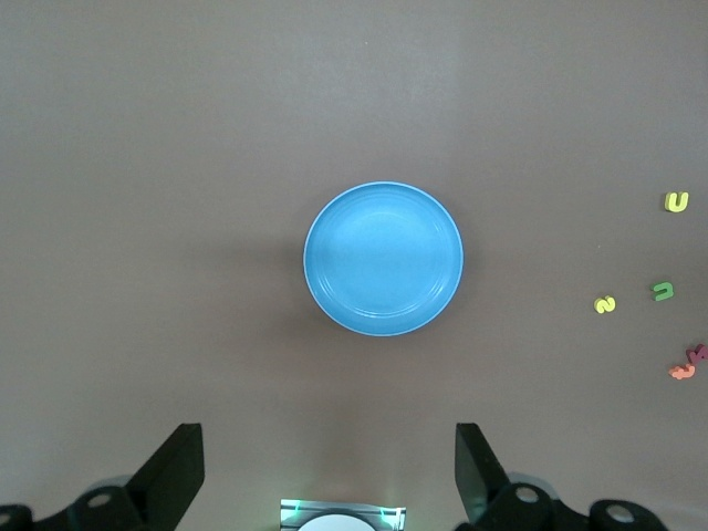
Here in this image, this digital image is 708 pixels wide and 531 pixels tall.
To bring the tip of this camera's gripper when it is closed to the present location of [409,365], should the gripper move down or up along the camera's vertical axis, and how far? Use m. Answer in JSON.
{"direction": "down", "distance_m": 0.070}

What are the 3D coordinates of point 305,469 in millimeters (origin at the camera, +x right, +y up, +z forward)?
(-77, -298, 639)

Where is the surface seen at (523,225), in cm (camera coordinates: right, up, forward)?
(21.1, 5.7, 54.3)

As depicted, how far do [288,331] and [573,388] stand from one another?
0.411 m

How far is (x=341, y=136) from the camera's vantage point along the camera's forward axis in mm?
513

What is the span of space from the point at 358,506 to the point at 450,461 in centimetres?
15.9

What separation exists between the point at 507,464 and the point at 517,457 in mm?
18

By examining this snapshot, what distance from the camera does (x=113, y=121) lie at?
0.506 m

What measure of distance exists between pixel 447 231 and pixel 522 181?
0.112 metres

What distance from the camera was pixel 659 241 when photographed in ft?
1.806

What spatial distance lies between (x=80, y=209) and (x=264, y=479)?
45.8 cm

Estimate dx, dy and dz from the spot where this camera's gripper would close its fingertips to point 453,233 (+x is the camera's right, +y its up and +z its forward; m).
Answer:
(0.127, 0.107, 0.360)

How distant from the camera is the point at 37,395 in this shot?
603 mm

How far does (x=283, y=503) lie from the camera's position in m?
0.656

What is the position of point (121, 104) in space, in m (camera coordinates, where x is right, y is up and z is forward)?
(-0.279, 0.196, 0.501)

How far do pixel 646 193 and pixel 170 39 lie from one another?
1.972ft

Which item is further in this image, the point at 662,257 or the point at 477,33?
the point at 662,257

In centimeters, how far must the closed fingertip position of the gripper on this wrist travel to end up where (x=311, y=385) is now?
45.1

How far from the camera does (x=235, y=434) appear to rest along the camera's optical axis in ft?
2.041

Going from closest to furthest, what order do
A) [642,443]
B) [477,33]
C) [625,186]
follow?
[477,33] → [625,186] → [642,443]

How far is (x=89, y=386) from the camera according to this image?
60.0 centimetres

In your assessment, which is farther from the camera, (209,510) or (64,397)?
(209,510)

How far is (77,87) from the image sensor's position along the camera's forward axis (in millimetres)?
496

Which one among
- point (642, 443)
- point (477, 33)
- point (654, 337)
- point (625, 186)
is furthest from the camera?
point (642, 443)

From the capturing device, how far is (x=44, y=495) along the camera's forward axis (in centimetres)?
64.9

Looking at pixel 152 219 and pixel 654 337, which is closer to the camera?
pixel 152 219

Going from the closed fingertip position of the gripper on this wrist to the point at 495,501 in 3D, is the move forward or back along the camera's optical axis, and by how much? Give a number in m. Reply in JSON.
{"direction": "back", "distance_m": 0.058}
